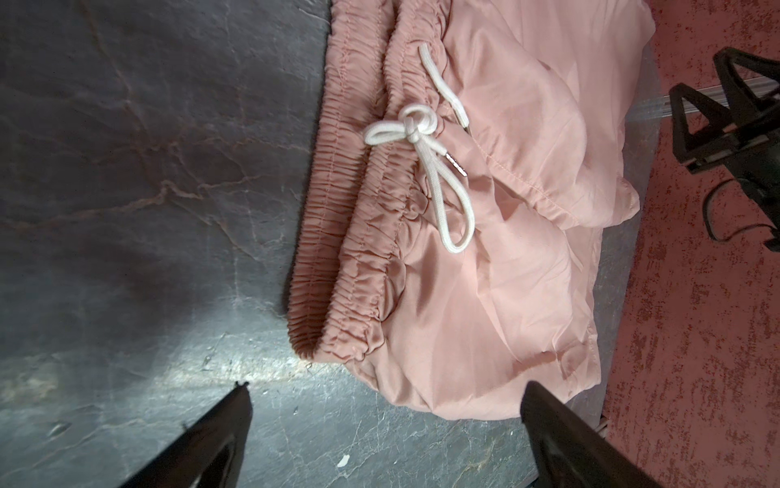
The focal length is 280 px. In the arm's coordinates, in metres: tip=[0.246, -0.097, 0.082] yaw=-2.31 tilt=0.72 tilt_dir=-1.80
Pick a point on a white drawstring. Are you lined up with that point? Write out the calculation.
White drawstring: at (415, 124)
Going straight down, the gripper lands at: (318, 340)
Gap right in the picture ≈ 0.052 m
Gap up in the picture ≈ 0.100 m
Picture right, in the arm's axes = (cos(yaw), sin(yaw)) = (cos(-2.31), sin(-2.31)) = (-0.674, -0.739)
Picture up, in the arm's axes = (-sin(yaw), cos(yaw)) = (0.739, -0.674)
Move = gap right × picture right + gap up × picture up = 0.052 × (-0.674, -0.739) + 0.100 × (0.739, -0.674) = (0.039, -0.106) m
New position = tip + move = (0.246, -0.097) + (0.039, -0.106) = (0.285, -0.203) m
Length of the move = √(0.039² + (-0.106)²) = 0.113 m
Lined up (within 0.02 m)? 0.113 ≥ 0.02, so no
